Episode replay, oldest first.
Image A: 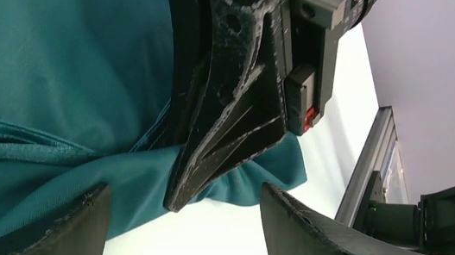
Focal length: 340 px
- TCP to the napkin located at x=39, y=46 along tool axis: 56 mm
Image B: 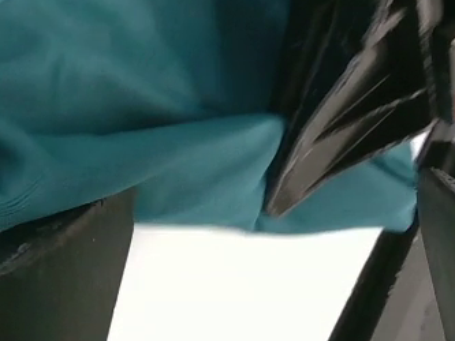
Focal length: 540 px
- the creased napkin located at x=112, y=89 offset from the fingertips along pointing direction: 39 mm
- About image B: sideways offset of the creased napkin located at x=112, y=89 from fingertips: left: 51 mm
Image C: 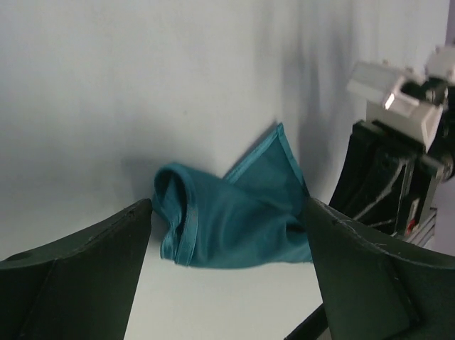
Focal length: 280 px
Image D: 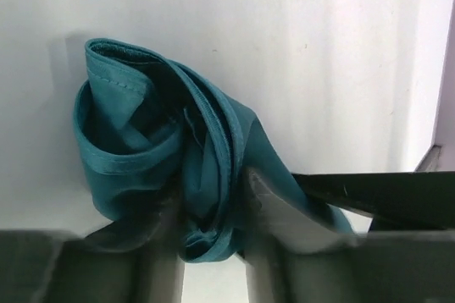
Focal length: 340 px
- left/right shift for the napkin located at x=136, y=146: left: 26 mm
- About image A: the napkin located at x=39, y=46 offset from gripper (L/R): left: 66 mm
